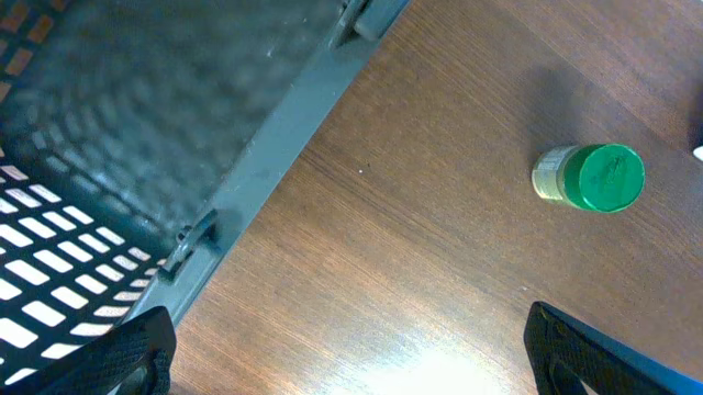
Looking at this photo, what's the depth of the surface at (151, 189)?

364 millimetres

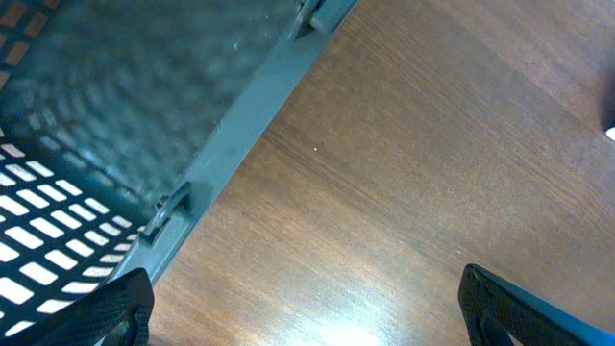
Looking at this photo, what's the depth of the surface at (466, 144)?

420 millimetres

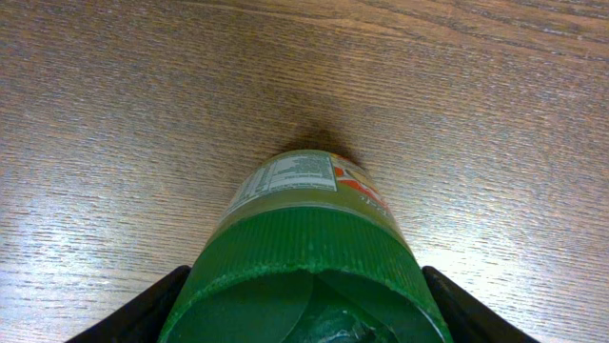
Looking at this photo, what's the depth of the surface at (342, 97)?

129 millimetres

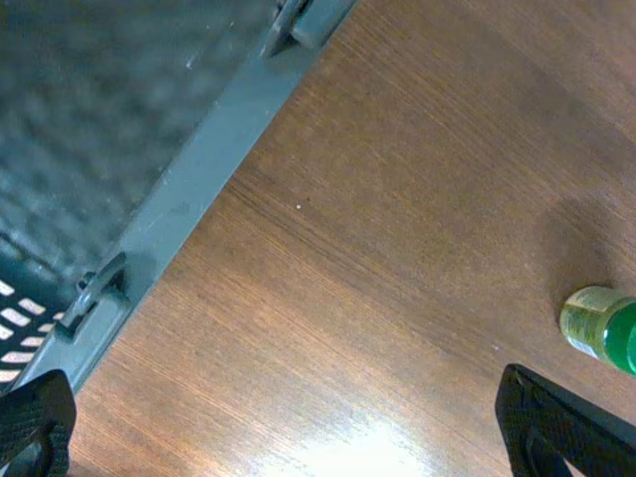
Looking at this photo, what's the depth of the surface at (410, 64)?

409 millimetres

